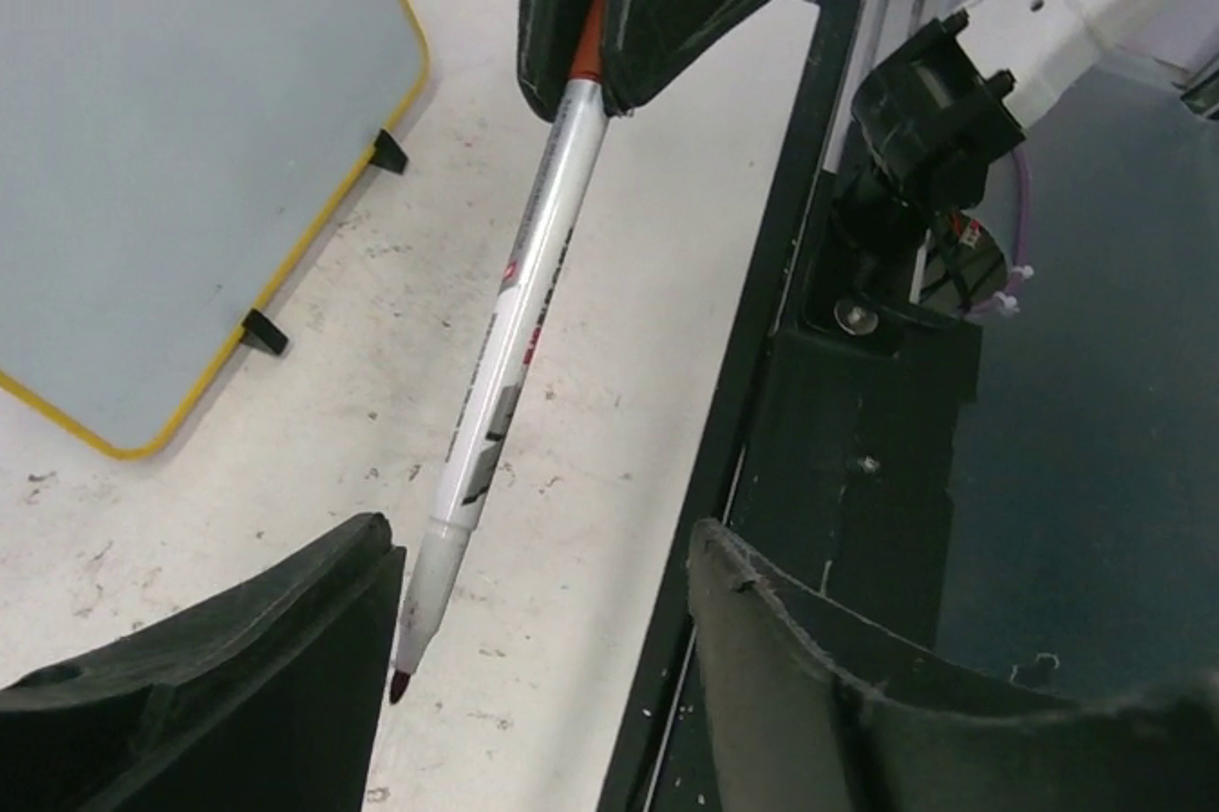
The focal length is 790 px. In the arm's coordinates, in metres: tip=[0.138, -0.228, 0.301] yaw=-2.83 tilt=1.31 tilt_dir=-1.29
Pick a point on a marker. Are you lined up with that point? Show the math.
Marker: at (577, 131)
Where the gripper would land, going straight down: (492, 699)
Error right in the image ≈ 0.003 m
Error up in the image ≈ 0.072 m
Image right, in the arm's axes = (cos(yaw), sin(yaw)) = (cos(-2.83), sin(-2.83)) = (-0.952, -0.307)
Image up, in the arm's axes = (-sin(yaw), cos(yaw)) = (0.307, -0.952)
Move = error right × image right + error up × image up = 0.003 × (-0.952, -0.307) + 0.072 × (0.307, -0.952) = (0.019, -0.069) m
New position = tip + move = (0.138, -0.228) + (0.019, -0.069) = (0.157, -0.297) m
Distance to move = √(0.019² + (-0.069)²) = 0.072 m
Lined up (within 0.02 m)? 0.072 ≥ 0.02, so no
